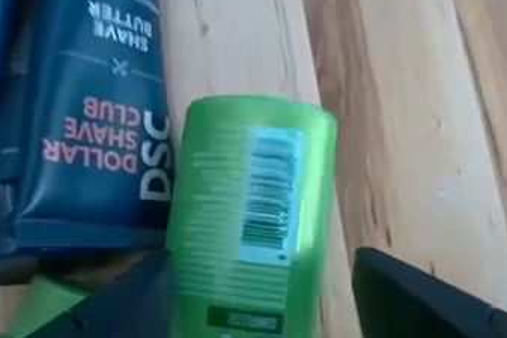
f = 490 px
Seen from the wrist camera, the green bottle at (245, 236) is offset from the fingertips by 0.6 centimeters left.
